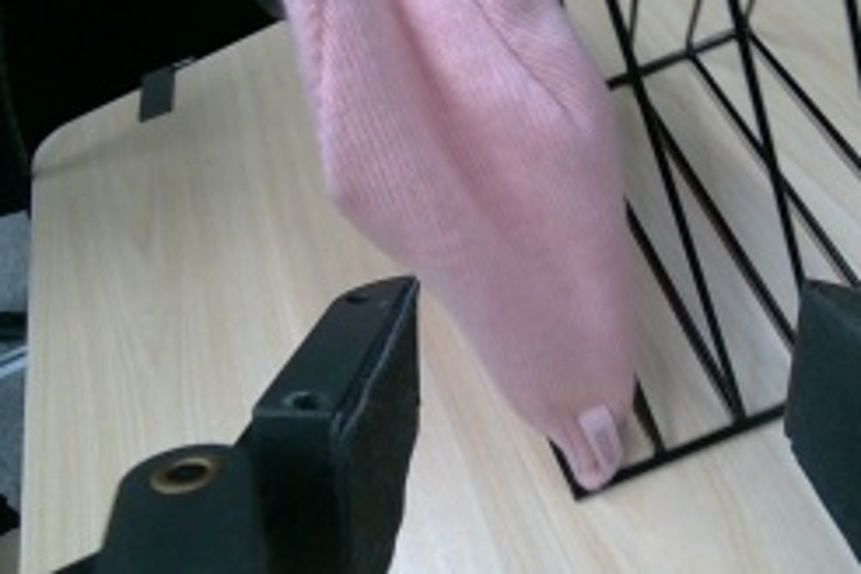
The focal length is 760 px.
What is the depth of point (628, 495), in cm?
26.7
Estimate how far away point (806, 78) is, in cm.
35.3
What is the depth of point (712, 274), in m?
0.308
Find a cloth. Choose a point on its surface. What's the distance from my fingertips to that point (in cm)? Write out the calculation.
Where the fingertips would meet: pixel (591, 321), depth ≈ 11.2 cm
Cloth: pixel (474, 120), depth ≈ 17.3 cm
Ahead = object depth − fingertip depth = 17.3 − 11.2 = 6.1 cm
Right of the fingertips ≈ -2.2 cm
Down from the fingertips ≈ -4.2 cm
Total distance = √(ahead² + right² + down²) = √(6.1² + (-2.2)² + (-4.2)²) = 7.7 cm
